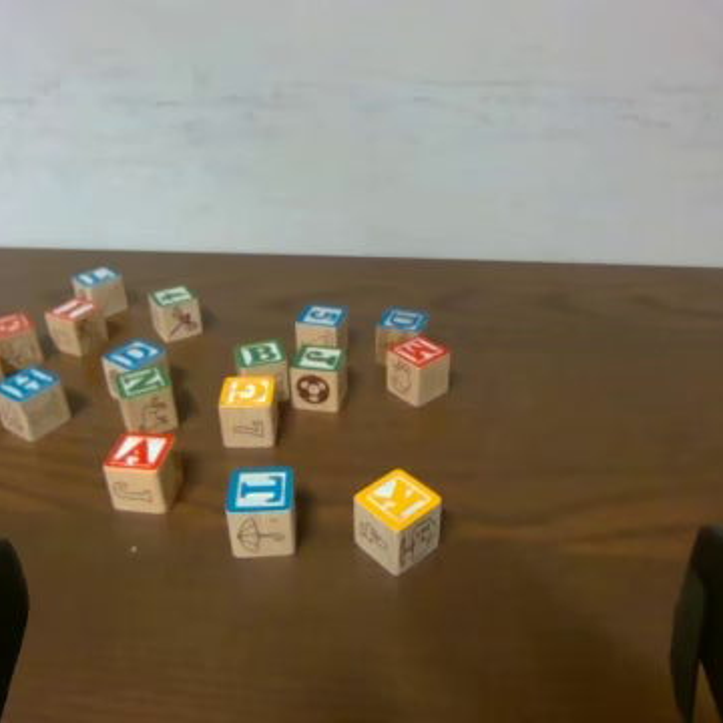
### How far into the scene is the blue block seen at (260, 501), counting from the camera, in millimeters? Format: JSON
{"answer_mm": 303}

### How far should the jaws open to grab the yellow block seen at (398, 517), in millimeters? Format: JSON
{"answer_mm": 44}

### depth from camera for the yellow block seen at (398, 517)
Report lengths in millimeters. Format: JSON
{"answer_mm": 293}

